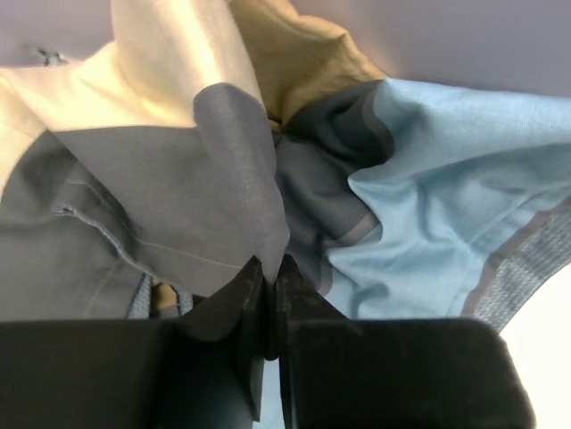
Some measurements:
What is the distance between the camera and the point at (46, 23)? Report lengths in metres. Answer: Approximately 0.251 m
Which is further off, the point at (9, 140) or the point at (89, 47)? Answer: The point at (89, 47)
I need to know which of the point at (186, 149) and the point at (14, 97) is farther from the camera. Answer: The point at (14, 97)
